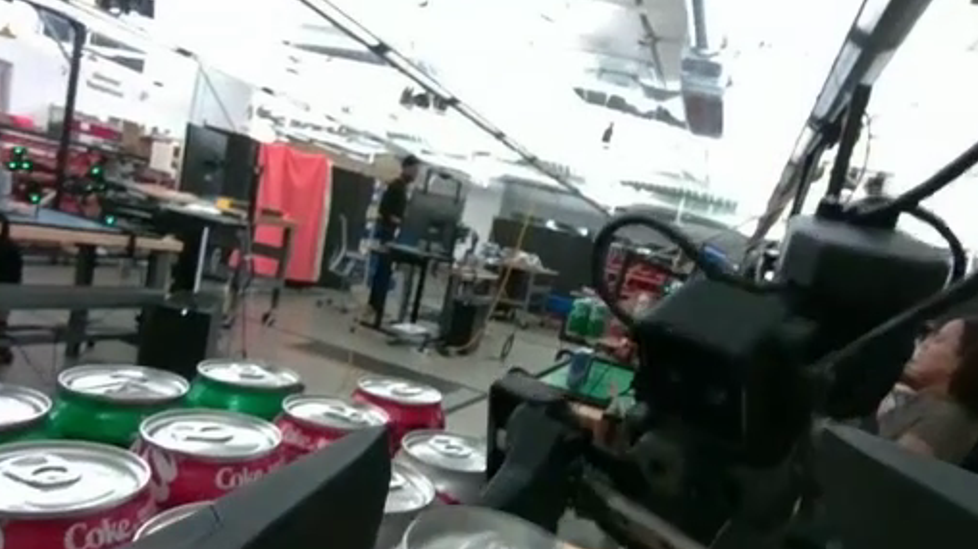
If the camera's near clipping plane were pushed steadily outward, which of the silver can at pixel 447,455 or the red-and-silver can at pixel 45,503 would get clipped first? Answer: The red-and-silver can.
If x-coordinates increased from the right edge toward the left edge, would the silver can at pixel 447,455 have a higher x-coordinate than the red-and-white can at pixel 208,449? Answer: No.
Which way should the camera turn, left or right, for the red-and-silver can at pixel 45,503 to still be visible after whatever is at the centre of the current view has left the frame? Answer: Left.
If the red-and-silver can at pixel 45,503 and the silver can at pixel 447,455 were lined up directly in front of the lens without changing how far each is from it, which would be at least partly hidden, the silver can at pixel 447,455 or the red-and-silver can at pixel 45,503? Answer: The silver can.
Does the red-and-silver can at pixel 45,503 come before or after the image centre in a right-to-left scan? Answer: After.
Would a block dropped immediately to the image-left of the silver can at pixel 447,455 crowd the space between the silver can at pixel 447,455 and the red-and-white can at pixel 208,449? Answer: Yes.
